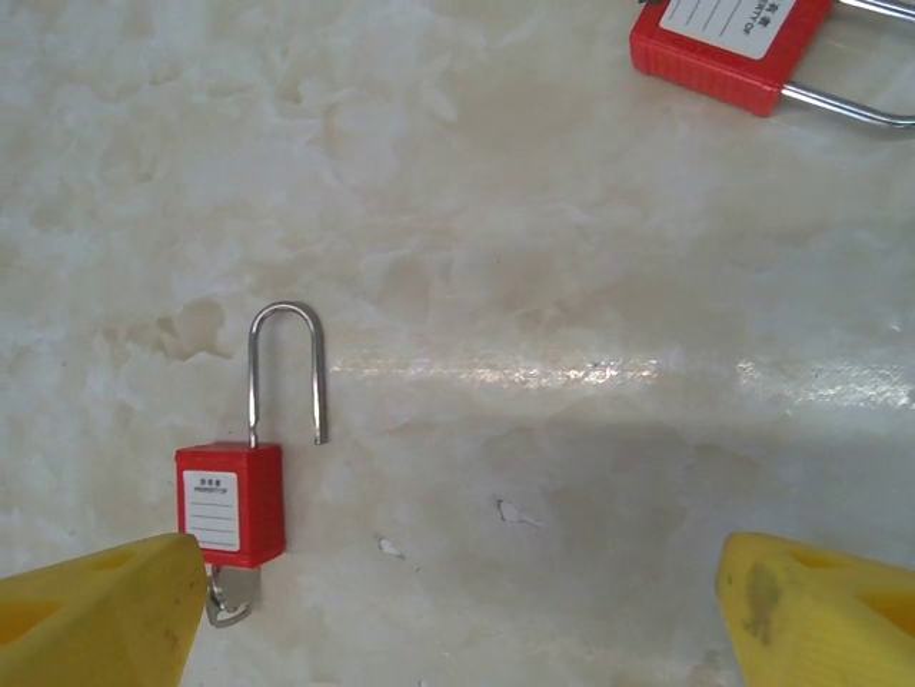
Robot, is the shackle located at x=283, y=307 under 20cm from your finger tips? Yep
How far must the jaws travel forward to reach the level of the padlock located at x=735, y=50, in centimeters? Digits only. 10.3
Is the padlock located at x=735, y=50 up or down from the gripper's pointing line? up
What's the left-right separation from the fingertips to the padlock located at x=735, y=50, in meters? 0.076 right
